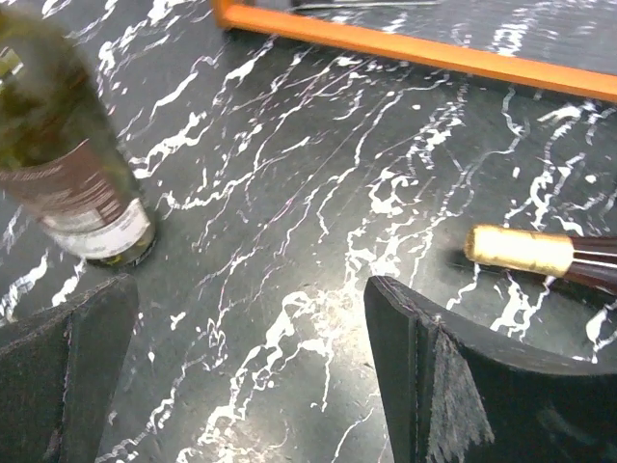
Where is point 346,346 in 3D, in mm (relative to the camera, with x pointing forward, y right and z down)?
(325, 29, 89)

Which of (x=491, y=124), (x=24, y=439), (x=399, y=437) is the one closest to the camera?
(x=24, y=439)

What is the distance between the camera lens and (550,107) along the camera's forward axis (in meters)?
0.387

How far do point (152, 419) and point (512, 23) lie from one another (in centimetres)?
47.6

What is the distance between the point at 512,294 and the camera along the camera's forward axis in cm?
33.6

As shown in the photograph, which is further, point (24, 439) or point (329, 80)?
point (329, 80)

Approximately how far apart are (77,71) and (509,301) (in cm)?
32.8

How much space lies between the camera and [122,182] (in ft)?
0.822

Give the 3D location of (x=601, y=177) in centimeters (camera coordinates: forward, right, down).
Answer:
(36.6, 24.2, -4.5)

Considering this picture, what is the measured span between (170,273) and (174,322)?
41mm

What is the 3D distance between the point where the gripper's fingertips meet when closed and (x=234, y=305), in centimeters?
19.6

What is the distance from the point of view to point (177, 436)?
1.002 ft

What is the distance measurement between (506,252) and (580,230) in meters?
0.096

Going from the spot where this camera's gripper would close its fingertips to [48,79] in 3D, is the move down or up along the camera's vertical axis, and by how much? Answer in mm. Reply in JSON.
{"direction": "up", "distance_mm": 85}

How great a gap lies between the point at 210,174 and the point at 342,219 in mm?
125

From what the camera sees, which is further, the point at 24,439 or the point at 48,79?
the point at 48,79

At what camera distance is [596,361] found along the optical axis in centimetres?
32.1

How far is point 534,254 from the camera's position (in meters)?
0.299

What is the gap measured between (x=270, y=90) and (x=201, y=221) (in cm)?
14.4

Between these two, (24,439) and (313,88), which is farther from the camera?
(313,88)

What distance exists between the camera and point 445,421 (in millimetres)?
89

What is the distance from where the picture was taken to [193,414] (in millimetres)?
310

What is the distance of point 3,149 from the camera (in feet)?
0.575

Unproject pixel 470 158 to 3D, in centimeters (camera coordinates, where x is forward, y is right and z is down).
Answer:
(37.3, 13.9, -6.3)

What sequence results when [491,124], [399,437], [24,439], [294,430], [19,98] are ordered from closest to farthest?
[24,439], [399,437], [19,98], [294,430], [491,124]

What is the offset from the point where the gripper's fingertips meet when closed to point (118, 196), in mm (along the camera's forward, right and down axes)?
(102, -98, -41)

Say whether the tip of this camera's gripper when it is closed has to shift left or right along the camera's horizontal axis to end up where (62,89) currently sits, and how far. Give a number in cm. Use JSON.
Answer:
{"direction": "left", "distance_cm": 8.8}
